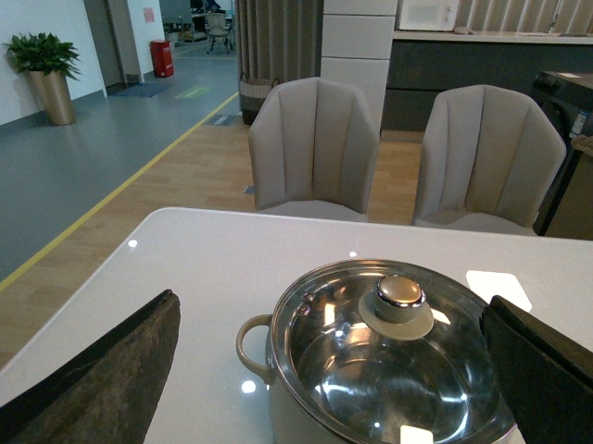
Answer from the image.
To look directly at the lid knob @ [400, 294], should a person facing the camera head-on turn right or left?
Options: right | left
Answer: left
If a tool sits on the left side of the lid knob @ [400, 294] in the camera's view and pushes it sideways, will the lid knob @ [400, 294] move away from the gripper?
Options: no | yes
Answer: yes
